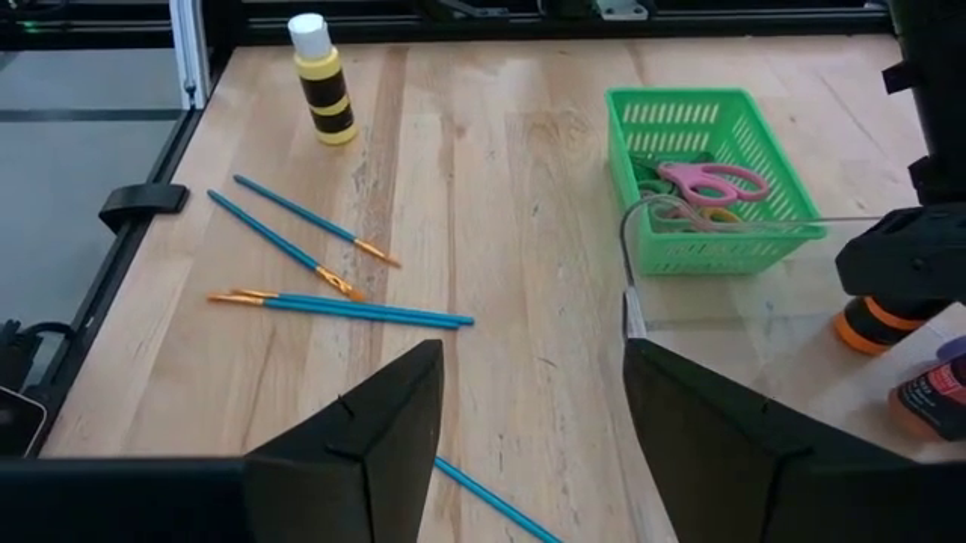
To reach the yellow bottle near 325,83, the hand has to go left.
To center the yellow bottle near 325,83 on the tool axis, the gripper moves 5.4 inches left and 2.4 inches up.
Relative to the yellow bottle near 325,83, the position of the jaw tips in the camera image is lower.
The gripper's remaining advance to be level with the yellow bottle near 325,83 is 12.2 inches.
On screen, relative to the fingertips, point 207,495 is lower.
